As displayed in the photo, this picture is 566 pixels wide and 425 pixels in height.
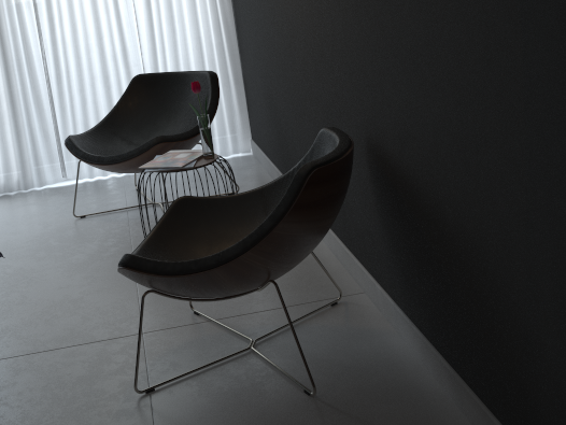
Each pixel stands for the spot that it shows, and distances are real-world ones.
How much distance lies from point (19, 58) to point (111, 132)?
933 millimetres

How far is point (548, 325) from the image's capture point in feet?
6.89

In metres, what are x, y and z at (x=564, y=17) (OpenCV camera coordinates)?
(0.51, -0.35, 1.73)

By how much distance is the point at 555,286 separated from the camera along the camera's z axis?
2019mm

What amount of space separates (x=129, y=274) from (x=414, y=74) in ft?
3.58

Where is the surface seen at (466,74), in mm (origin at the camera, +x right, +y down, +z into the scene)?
(433, -325, 2254)

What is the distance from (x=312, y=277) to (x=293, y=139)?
0.98 m

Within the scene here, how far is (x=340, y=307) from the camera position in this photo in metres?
3.61

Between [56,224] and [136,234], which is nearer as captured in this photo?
[136,234]

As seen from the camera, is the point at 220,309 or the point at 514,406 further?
the point at 220,309

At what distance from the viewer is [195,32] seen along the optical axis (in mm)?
5933

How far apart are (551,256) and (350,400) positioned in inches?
42.9

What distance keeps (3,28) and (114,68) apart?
732mm

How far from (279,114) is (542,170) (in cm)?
309

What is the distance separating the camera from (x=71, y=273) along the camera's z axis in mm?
4343

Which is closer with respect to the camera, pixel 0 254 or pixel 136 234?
pixel 0 254

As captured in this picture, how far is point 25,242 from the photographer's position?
193 inches

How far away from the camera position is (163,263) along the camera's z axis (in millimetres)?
2940

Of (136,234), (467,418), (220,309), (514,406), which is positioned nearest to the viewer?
(514,406)

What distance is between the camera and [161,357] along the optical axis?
337 centimetres

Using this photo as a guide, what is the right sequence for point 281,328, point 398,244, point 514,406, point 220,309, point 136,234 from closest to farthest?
point 514,406 < point 398,244 < point 281,328 < point 220,309 < point 136,234

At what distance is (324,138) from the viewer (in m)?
3.34

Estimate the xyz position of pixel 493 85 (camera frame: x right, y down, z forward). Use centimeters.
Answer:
(46, -28, 211)
